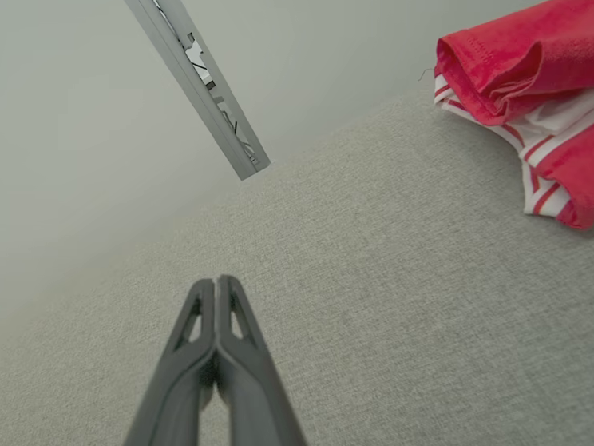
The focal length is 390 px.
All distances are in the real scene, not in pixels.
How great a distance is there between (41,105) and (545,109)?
0.688 meters

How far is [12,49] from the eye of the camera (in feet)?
1.788

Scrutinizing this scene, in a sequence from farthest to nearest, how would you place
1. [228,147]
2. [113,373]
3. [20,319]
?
[228,147] → [20,319] → [113,373]

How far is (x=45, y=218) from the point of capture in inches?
27.96

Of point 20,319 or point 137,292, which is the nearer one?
point 137,292

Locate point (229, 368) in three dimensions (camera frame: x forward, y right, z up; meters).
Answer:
(0.076, -0.013, -0.029)

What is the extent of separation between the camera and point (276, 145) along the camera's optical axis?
2.403ft

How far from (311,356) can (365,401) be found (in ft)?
0.118

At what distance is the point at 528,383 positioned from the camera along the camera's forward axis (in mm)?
171

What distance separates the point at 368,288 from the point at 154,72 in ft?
1.803

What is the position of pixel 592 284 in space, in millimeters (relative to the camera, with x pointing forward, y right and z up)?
(190, 121, -26)

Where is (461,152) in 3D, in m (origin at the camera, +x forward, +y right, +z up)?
(0.294, 0.108, 0.048)

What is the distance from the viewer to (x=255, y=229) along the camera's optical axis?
334 millimetres

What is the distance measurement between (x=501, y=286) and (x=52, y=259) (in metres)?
0.834

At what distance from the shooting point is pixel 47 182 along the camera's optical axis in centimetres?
67.3

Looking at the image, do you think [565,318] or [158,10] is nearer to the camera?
[565,318]

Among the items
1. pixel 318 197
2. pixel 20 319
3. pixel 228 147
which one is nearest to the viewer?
pixel 318 197

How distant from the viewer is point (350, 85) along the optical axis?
689 millimetres

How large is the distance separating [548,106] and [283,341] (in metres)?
0.178

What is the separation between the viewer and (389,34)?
0.651 metres

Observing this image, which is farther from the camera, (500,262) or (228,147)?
(228,147)

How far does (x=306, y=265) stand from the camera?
0.879ft

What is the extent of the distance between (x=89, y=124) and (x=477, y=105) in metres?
0.605
